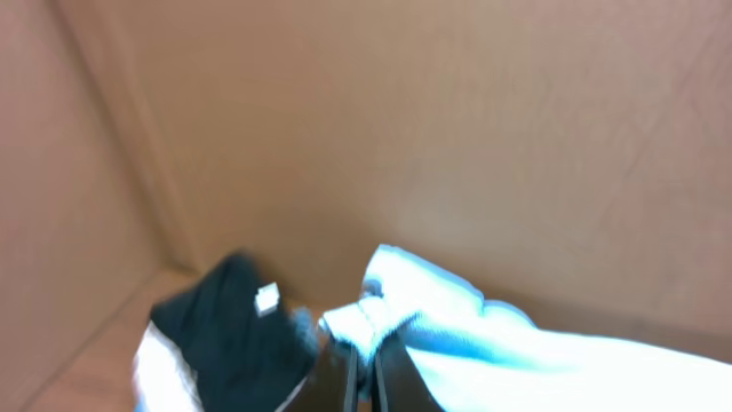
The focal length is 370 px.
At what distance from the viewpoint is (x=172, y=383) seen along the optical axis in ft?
1.63

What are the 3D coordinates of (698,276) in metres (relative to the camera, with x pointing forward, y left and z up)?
(0.496, -0.446, -0.093)

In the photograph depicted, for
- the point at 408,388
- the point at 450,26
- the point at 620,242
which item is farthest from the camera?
the point at 620,242

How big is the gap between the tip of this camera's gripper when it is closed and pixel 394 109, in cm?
41.1

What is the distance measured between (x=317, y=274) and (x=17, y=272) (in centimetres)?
45.9

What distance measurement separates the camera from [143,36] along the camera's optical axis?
500 mm

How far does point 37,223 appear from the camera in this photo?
0.57 meters

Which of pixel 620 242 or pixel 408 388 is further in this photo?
pixel 620 242

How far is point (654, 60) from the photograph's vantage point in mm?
374

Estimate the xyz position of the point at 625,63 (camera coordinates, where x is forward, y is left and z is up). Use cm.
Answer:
(38.2, -26.8, 15.0)

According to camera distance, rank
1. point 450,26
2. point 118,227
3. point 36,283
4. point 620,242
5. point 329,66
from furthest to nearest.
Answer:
point 118,227 > point 36,283 > point 620,242 > point 329,66 > point 450,26

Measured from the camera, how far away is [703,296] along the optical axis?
511mm

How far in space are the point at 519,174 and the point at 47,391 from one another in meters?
0.84

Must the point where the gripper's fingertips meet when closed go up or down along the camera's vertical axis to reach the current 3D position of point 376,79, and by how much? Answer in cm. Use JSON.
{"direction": "up", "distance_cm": 19.0}

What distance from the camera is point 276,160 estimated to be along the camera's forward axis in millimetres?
562

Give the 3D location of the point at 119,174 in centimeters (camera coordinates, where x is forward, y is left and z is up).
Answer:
(67.3, 45.3, 6.0)

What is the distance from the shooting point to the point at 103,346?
698 millimetres

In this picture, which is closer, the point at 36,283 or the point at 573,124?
the point at 573,124

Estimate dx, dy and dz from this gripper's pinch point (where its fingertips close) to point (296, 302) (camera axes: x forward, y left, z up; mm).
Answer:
(652, 141, -158)

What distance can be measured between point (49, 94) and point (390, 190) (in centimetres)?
51.6

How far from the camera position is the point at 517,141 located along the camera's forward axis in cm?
45.6

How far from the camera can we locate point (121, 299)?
2.482ft

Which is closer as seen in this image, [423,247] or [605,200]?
[605,200]

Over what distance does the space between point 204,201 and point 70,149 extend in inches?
8.40

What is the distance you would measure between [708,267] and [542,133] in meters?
0.30

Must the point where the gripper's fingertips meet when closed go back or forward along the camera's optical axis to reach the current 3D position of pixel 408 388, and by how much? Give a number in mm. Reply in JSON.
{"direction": "back", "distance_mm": 34}

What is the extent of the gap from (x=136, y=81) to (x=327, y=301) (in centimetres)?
48.6
